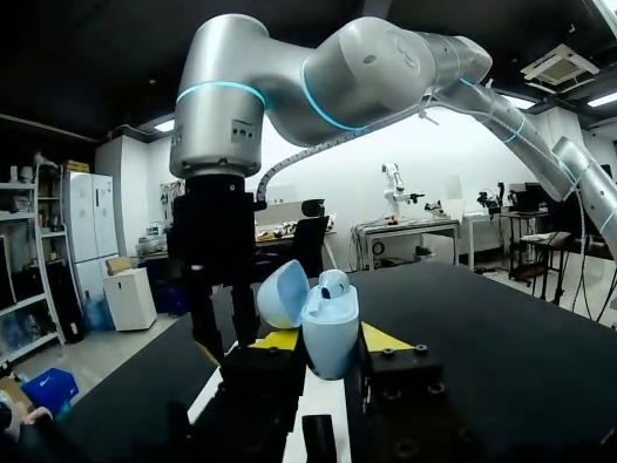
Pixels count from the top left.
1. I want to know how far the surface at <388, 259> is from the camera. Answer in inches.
114
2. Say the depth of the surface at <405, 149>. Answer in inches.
116
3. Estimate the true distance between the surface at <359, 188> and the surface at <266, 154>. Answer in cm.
131
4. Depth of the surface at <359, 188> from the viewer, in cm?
301
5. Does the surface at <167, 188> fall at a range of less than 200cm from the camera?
No
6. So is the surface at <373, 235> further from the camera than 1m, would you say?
Yes
